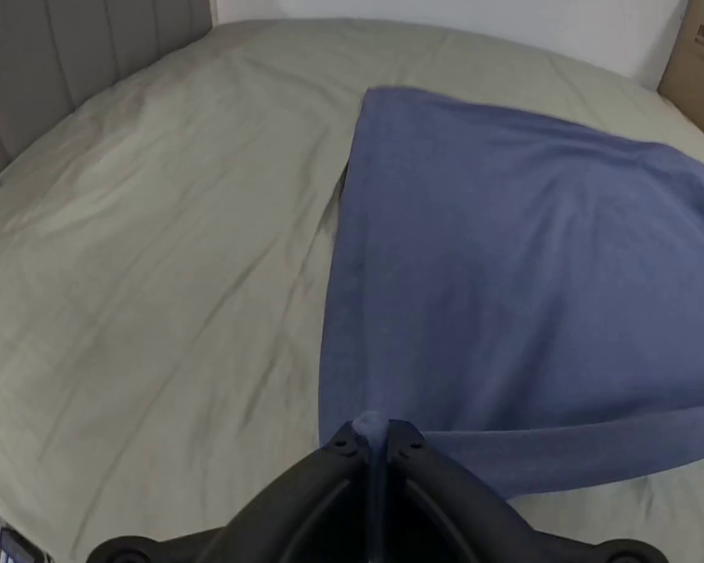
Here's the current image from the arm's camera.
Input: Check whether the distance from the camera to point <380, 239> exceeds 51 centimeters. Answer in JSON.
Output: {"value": false}
